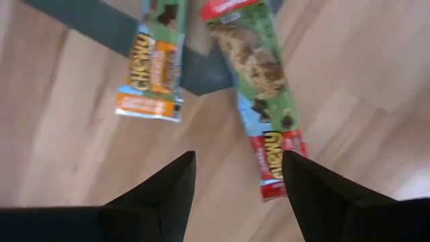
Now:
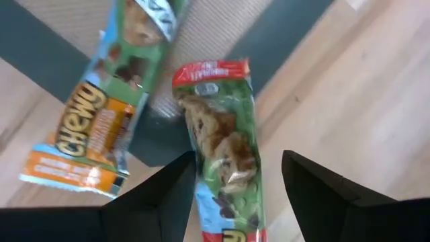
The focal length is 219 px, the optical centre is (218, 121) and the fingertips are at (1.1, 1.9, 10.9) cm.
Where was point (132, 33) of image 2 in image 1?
out of view
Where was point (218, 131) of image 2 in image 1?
[245, 49]
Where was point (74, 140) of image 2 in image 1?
[141, 78]
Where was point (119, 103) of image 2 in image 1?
[164, 43]
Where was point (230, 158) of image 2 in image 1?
[258, 70]
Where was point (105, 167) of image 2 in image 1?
[166, 98]
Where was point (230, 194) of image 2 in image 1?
[263, 100]
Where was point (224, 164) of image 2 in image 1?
[254, 76]
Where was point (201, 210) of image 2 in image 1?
[244, 120]
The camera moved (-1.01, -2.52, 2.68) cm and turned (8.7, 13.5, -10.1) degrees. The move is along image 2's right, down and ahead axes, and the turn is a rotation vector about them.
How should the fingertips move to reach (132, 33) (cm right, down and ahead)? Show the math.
In image 1: out of view, so can't triangulate
Estimated depth ≈ 9.0 cm
Right of the camera = (x − centre x) × depth / focal length = (132 − 218) × 9.0 / 219 = -3.5 cm
Down from the camera = (y − centre y) × depth / focal length = (33 − 121) × 9.0 / 219 = -3.6 cm
From the fingertips = (right, down, depth) − fingertips = (-3.5, -3.6, 9.0) − (1.1, 1.9, 10.9) = (-4.6, -5.5, -1.9) cm
Between the fingers? no
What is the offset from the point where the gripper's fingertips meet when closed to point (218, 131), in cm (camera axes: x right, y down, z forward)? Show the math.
In image 1: (245, 49)
Lens distortion: small
Corrected for the turn = (245, 49) rotated by (-8.7, -13.5, 10.1) degrees = (202, 86)
Parallax in y = 86 − 131 = -45 px
Pixels from centre = 86 − 121 = -35 px
Depth = (focal length × move down − pixels from centre × move ahead) / parallax = (219 × (-2.52) − (-35) × 2.68) / (-45) = (-551.88 − (-93.8)) / (-45) = -458.08 / (-45) = 10.2 cm
Right of the camera = (x − centre x) × depth / focal length = (218 − 218) × 10.2 / 219 = 0.0 cm
Down from the camera = (y − centre y) × depth / focal length = (131 − 121) × 10.2 / 219 = 0.5 cm
From the fingertips = (right, down, depth) − fingertips = (0.0, 0.5, 10.2) − (1.1, 1.9, 10.9) = (-1.1, -1.4, -0.7) cm
Between the fingers? maybe
